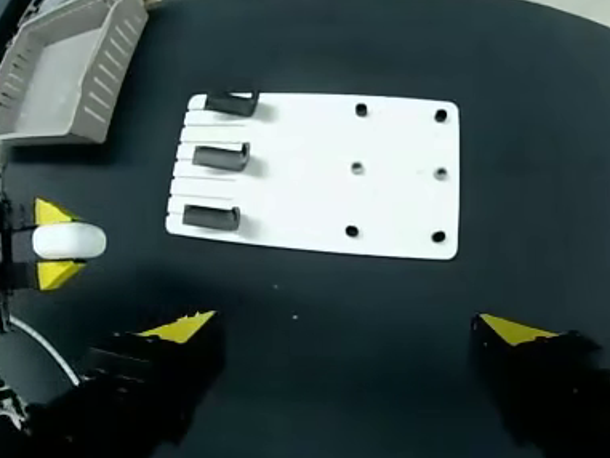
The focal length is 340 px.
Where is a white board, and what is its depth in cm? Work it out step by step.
Location: (335, 180)
Edges: (310, 248), (320, 95)
Size in pixels = √((320 - 310)² + (248 - 95)²) = 153 px
Physical size ≈ 15.7 cm
Distance from the camera = focal length · physical size / size in pixels = 340 · 15.7 / 153 = 34.9 cm
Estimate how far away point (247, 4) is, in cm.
38.8
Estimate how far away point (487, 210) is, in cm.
31.5
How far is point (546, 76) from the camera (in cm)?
34.0
